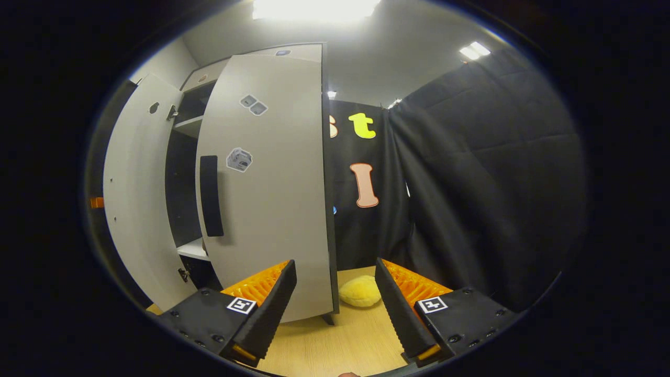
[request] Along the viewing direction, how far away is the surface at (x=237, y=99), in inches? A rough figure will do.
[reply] 10in.
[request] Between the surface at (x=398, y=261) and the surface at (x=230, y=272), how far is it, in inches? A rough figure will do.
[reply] 47in.
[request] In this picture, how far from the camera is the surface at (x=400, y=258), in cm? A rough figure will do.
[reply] 114cm.
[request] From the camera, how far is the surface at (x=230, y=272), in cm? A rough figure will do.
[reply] 25cm.
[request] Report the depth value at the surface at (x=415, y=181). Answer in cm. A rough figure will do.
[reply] 103cm.
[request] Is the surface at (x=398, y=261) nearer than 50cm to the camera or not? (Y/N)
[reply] N.
